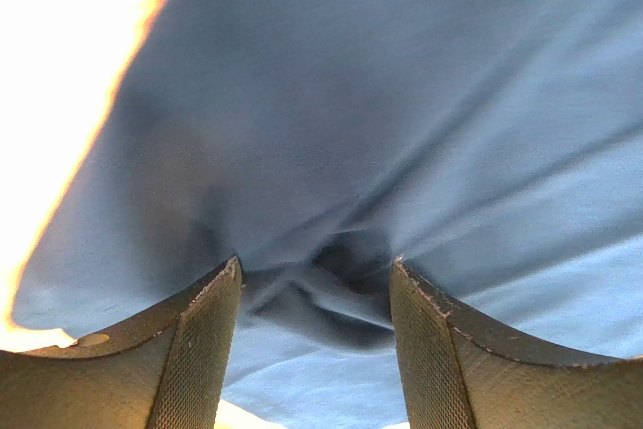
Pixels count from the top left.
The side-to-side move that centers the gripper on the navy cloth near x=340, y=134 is one centimetre right.
